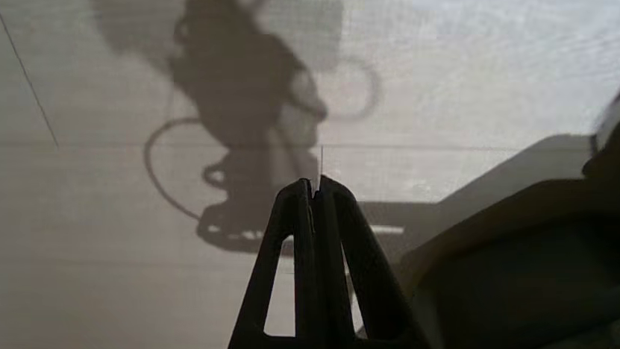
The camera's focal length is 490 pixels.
Prompt: between the spot at pixel column 568, row 126 and the spot at pixel column 25, row 296 which is further from camera
Answer in a sentence.
Response: That's the spot at pixel column 25, row 296.

Prompt: Tell me the distance between the camera and the spot at pixel column 478, row 44. Tell me briefly.
Response: Estimated at 16.7 inches.

Prompt: Which is farther from the spot the photo was taken from, the spot at pixel column 307, row 16 or the spot at pixel column 147, row 200? Answer in a sentence.
Response: My answer is the spot at pixel column 147, row 200.

Prompt: Guess how far the spot at pixel column 503, row 197 is from the lens. Answer in a sentence.
Response: It's roughly 20.9 inches from the lens.

Prompt: Guess how far the spot at pixel column 365, row 77 is from the lens. Tell me briefly.
Response: Around 17.5 inches.

Prompt: How far apart are the spot at pixel column 568, row 126 and the spot at pixel column 25, row 296 in real space, point to point? Tell me briefly.
Response: Roughly 29.2 inches in a straight line.

